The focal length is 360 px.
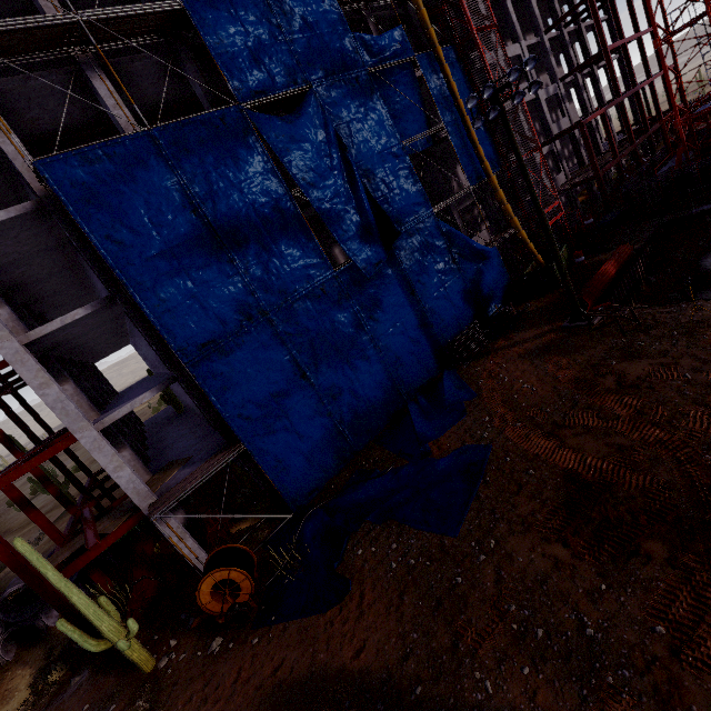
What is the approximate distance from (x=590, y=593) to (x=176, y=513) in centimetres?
1814

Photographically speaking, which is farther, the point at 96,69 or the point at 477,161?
the point at 477,161

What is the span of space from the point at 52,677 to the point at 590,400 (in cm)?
2325

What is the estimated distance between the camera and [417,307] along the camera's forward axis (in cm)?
1991

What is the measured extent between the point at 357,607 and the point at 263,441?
723 cm

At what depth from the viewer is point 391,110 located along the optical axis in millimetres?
20109

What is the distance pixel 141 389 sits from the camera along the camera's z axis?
18719 millimetres

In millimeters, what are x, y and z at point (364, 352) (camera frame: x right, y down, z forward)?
(477, -140, 17969)

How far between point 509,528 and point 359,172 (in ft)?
54.7

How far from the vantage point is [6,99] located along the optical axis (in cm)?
1325

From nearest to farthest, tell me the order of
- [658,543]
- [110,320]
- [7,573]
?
1. [658,543]
2. [110,320]
3. [7,573]

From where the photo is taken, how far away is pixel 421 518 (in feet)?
38.7

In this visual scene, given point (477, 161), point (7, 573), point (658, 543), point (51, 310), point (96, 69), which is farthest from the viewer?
point (7, 573)

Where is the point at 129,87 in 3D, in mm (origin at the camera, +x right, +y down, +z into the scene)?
(-10185, -12087, 16016)

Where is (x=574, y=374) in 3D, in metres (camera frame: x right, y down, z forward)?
(8.75, 0.78, 14.17)

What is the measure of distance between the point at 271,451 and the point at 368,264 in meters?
9.92

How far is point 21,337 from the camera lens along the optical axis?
41.9 ft

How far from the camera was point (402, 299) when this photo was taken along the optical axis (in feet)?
63.6

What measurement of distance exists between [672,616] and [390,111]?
76.4 feet

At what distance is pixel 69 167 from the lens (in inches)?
473

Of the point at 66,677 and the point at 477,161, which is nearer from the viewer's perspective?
the point at 66,677

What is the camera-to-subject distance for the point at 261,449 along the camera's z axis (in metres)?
15.0

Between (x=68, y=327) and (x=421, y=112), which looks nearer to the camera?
(x=68, y=327)
